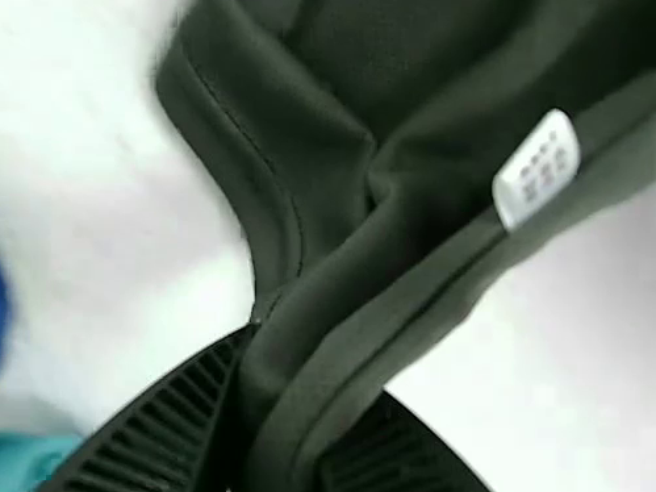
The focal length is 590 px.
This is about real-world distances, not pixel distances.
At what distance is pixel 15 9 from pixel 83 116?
30 mm

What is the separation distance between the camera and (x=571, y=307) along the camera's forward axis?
179 mm

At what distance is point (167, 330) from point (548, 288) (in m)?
0.115

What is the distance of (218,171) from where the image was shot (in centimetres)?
16.3

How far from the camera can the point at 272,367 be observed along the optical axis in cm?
11.0

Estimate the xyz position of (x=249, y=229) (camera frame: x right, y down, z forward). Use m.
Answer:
(-0.022, -0.005, 0.166)

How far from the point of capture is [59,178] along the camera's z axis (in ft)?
0.542

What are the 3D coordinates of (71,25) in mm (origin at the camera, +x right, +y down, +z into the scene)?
(-66, -57, 152)

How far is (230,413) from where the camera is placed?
0.108 m

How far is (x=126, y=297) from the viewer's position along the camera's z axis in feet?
0.581

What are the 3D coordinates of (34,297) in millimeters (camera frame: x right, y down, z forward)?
(-89, 16, 177)

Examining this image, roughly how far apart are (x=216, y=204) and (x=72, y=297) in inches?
2.13

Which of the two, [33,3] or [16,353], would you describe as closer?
[33,3]

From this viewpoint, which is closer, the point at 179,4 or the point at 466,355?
the point at 179,4

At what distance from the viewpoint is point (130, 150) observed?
0.534 ft

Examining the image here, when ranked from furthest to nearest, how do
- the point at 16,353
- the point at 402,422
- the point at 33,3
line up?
the point at 16,353 → the point at 33,3 → the point at 402,422

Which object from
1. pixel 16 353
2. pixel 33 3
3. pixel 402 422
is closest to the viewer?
pixel 402 422

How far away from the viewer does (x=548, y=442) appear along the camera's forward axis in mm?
194

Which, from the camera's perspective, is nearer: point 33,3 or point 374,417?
point 374,417

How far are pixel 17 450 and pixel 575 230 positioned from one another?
17.1 cm

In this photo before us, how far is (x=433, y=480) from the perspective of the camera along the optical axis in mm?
86

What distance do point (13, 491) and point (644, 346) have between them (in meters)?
0.189

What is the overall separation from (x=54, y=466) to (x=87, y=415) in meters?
0.021
